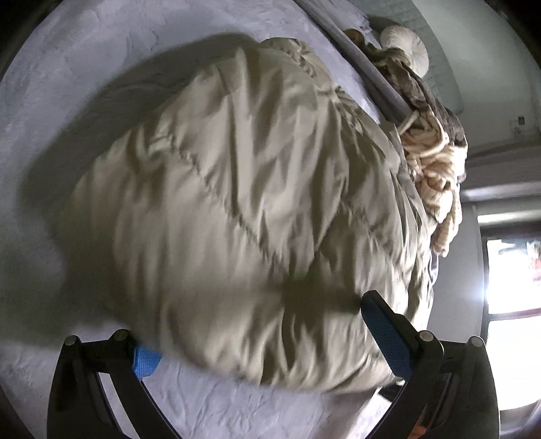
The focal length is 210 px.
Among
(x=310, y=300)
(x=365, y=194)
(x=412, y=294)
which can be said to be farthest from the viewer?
(x=412, y=294)

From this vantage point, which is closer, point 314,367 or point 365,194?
point 314,367

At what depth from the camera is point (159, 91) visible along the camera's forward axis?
3.52 inches

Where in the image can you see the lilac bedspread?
(68,84)

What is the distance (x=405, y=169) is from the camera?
0.229m

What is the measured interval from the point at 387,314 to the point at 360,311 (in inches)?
0.93

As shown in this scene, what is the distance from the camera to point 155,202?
61 millimetres

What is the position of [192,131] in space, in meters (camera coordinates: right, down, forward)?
(-0.030, -0.037, 0.068)

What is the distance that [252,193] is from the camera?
0.085 meters

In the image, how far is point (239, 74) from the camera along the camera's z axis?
0.263ft

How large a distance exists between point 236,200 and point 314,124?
6.7cm

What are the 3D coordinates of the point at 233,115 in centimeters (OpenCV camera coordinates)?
(-1.7, -4.9, 7.9)

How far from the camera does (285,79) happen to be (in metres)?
0.094

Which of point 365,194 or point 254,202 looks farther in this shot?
point 365,194

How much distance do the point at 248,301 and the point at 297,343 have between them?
0.117 feet

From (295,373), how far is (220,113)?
12.6 centimetres

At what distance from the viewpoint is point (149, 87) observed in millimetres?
85

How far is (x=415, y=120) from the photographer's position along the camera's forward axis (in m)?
0.361
